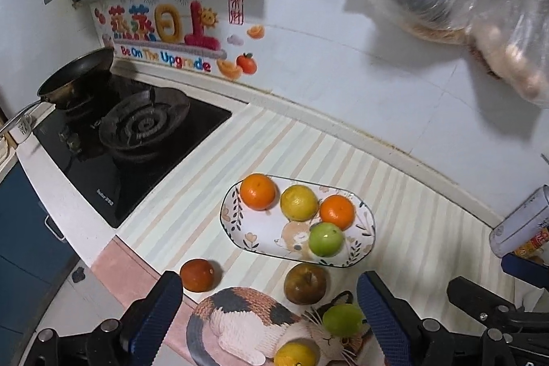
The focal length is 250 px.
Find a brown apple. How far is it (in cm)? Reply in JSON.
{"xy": [305, 283], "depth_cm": 34.6}
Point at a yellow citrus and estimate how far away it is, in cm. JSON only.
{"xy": [298, 203], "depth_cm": 41.0}
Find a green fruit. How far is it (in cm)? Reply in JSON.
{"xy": [326, 239], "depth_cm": 37.7}
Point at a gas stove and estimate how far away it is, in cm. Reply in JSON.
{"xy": [131, 138], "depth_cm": 53.0}
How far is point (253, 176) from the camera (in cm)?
43.7
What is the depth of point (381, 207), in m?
0.48
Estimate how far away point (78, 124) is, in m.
0.61
